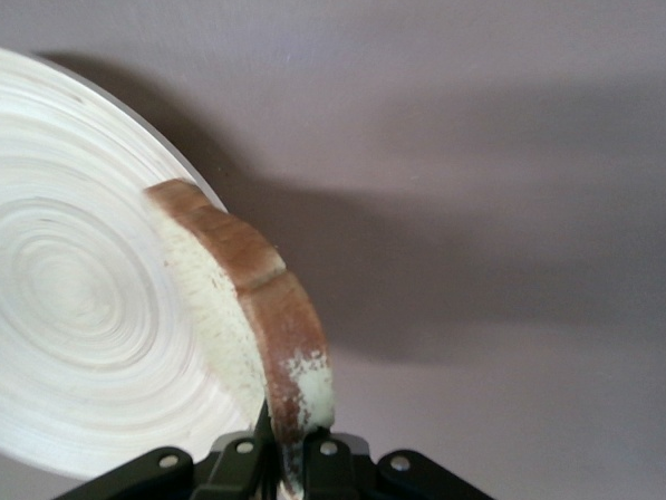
(1) Find the bread and give the pixel.
Solution: (261, 313)
(2) Along the camera's viewing axis, how much farther is pixel (135, 404) than pixel (114, 196)? I need it in mm.
Solution: Depth difference is 62 mm.
(3) What's the depth of pixel (229, 480) in this frame? I need it in mm.
Solution: Depth: 101 mm.
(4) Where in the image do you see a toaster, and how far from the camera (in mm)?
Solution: I don't see any toaster in this image.
